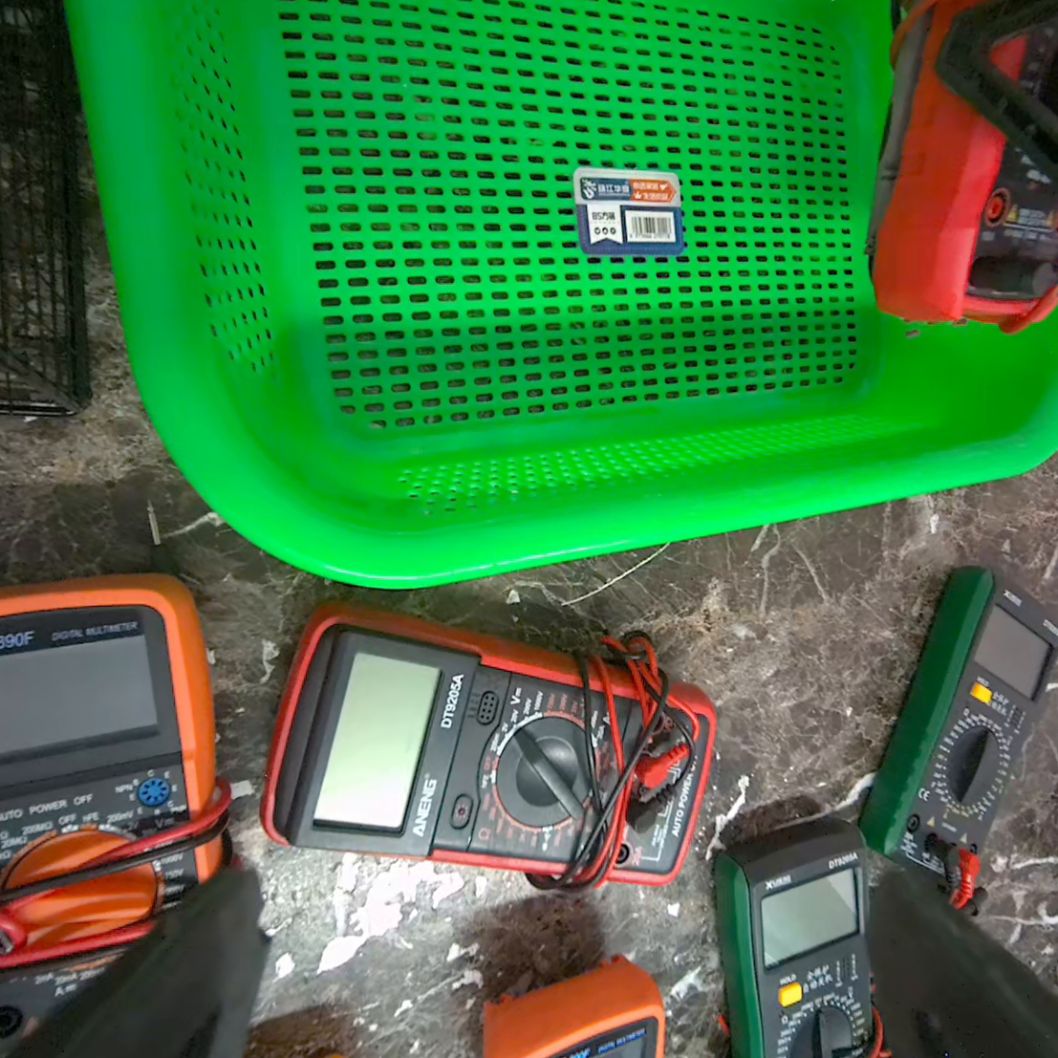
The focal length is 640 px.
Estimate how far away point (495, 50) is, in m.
0.263
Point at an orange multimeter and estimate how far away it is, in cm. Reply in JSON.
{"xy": [576, 1037], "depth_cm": 26.6}
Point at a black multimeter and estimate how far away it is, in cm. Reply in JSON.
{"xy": [787, 877], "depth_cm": 32.9}
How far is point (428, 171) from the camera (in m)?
0.259
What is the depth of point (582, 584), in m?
0.306
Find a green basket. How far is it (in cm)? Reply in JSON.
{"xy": [442, 399], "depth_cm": 26.4}
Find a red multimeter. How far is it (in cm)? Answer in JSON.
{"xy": [442, 754], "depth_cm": 25.3}
